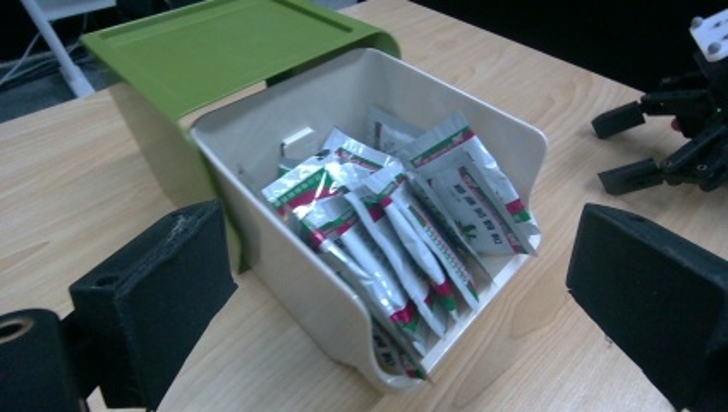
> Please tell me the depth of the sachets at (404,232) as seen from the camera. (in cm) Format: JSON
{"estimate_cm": 16.9}
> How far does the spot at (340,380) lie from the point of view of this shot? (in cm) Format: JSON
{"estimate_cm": 21.5}
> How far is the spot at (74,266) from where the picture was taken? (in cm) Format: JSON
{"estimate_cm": 26.2}
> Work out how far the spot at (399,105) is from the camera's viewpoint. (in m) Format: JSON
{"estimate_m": 0.248}
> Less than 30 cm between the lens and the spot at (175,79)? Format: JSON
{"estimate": true}
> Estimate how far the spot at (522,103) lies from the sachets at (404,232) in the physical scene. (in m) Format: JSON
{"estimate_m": 0.315}
